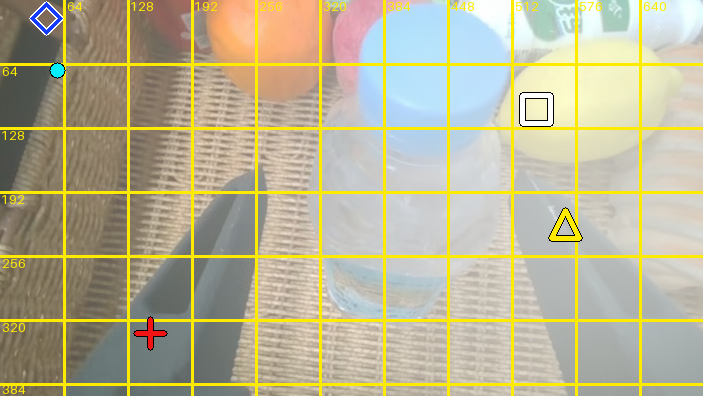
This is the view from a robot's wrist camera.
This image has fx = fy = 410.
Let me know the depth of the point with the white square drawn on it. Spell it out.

Twenty-two centimetres.

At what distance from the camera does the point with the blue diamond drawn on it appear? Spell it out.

Twenty-one centimetres.

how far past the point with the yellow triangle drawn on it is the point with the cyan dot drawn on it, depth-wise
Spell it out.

Eleven centimetres.

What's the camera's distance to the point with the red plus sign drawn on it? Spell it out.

Seven centimetres.

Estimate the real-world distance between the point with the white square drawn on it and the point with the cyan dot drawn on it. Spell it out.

Twenty-five centimetres.

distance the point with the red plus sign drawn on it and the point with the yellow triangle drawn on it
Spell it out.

Nine centimetres.

